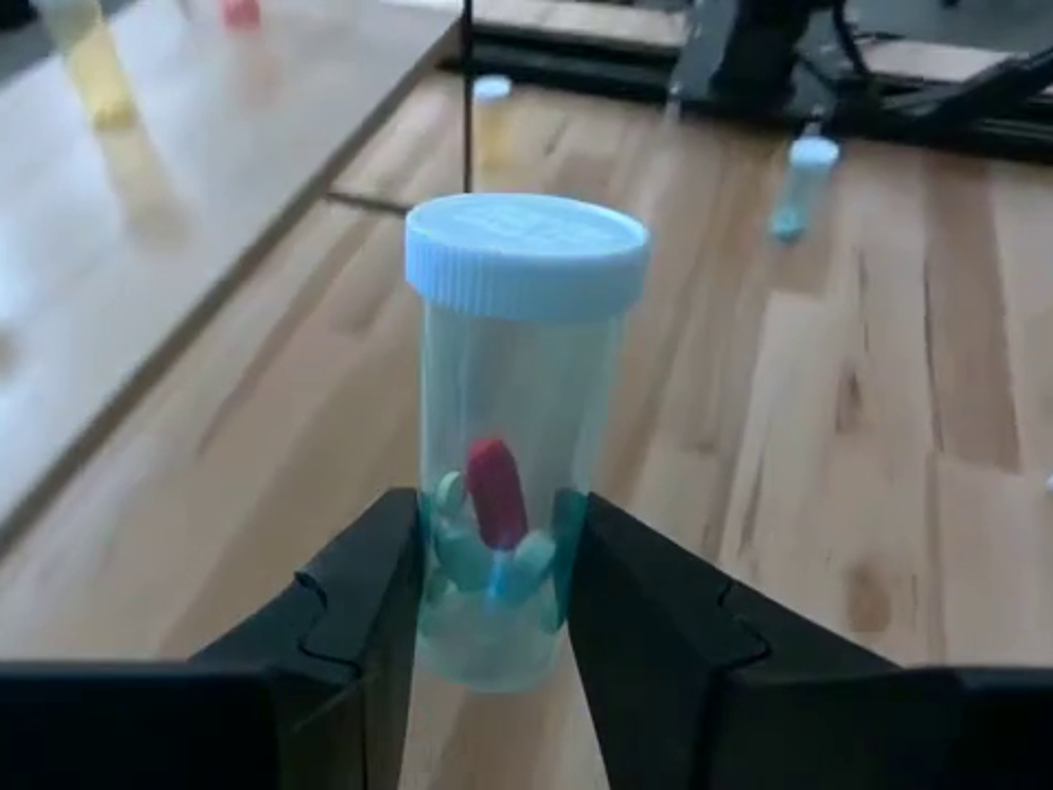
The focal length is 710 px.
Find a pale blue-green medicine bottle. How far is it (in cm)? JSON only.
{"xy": [527, 262], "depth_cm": 7.5}
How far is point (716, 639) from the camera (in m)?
0.06
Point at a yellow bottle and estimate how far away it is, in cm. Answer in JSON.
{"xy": [108, 86], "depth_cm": 32.7}
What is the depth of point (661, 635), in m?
0.07
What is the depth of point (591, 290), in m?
0.08
